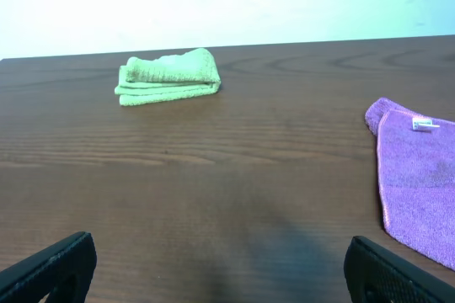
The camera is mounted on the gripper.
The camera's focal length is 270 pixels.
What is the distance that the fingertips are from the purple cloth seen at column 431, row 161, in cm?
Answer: It measures 31.6 cm.
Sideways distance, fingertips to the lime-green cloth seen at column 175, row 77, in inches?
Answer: 2.5 in left or so.
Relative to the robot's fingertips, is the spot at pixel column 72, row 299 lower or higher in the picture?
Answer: In the picture, the spot at pixel column 72, row 299 appears lower than the robot's fingertips.
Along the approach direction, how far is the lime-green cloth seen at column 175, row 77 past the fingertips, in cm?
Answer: The lime-green cloth seen at column 175, row 77: 35.6 cm.
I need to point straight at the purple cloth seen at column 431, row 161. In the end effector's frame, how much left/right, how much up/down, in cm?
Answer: Shift 23.8 cm right and 7.0 cm down.
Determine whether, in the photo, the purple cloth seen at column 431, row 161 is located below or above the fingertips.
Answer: In the photo, the purple cloth seen at column 431, row 161 is above the fingertips.
